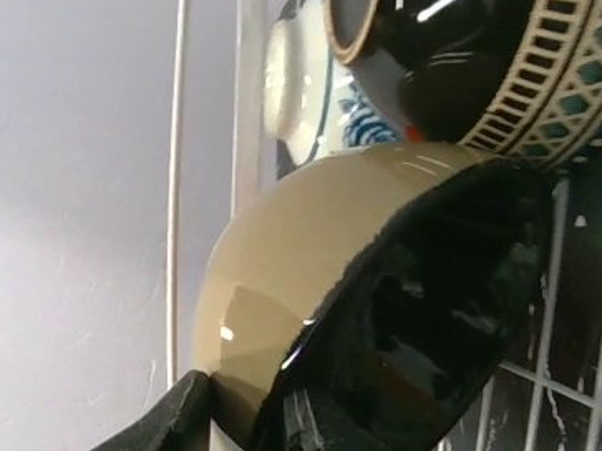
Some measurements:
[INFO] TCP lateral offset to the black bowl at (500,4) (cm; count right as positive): +6
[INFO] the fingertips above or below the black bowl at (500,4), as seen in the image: below
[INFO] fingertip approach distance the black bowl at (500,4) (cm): 6
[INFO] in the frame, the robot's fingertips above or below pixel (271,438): above
